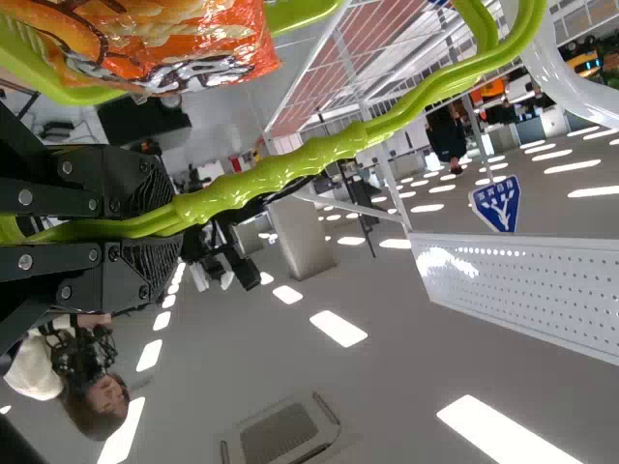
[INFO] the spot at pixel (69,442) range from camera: 3.66 m
